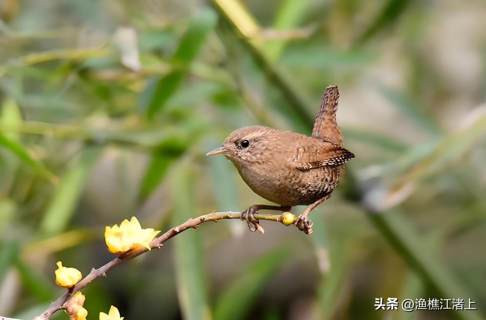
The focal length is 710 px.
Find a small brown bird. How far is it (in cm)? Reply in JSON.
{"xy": [289, 162], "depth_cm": 34.3}
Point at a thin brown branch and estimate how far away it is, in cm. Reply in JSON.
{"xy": [142, 250], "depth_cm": 30.3}
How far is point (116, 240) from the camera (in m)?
0.305
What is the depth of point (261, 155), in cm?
34.4
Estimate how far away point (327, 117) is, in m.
0.359
